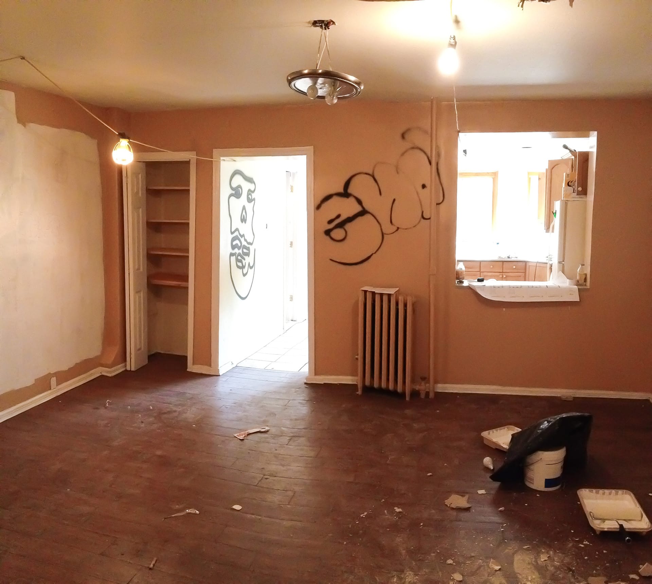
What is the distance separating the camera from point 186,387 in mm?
4262

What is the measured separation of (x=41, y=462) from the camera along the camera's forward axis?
9.75 ft

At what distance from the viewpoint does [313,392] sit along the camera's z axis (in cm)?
418

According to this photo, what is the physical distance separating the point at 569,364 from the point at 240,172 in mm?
3337

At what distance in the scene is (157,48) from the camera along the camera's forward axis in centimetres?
290

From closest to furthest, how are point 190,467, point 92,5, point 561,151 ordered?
point 92,5 < point 190,467 < point 561,151

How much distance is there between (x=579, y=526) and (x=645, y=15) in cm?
237

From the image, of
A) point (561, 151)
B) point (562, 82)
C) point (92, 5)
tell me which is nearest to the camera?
point (92, 5)

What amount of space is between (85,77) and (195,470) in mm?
2680

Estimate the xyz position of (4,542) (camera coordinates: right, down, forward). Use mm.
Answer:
(-1413, 1102, 2256)

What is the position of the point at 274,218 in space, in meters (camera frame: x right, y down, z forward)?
(-0.60, -0.85, 5.93)

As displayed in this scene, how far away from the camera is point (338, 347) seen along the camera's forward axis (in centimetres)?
438

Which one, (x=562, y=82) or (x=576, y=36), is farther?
(x=562, y=82)

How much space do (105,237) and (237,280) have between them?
4.03 ft

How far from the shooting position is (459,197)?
282 inches

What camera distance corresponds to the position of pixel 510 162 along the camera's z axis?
6891 mm

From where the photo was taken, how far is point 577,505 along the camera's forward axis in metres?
2.55

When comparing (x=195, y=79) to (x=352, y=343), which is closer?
(x=195, y=79)

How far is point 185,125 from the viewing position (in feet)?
14.6

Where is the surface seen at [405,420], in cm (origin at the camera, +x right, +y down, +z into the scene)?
(57, 91, 363)

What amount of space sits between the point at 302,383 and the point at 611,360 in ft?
8.20

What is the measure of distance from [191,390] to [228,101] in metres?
2.36

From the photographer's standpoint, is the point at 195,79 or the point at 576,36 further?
the point at 195,79
